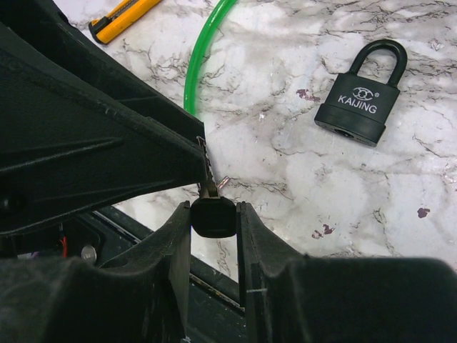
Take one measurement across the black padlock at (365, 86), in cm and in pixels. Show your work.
True size ≈ 5.2 cm
Edge pixels: (337, 75), (395, 99)
Size in the image = √((395 - 337)² + (99 - 75)²) = 63 px
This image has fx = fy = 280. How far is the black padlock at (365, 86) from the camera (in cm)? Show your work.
Depth = focal length × true size / size in the image = 280 × 5.2 / 63 = 23.1 cm
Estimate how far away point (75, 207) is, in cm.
10.4
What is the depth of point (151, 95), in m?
0.131
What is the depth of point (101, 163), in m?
0.103
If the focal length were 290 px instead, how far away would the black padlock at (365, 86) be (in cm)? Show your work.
Depth = focal length × true size / size in the image = 290 × 5.2 / 63 = 23.9 cm
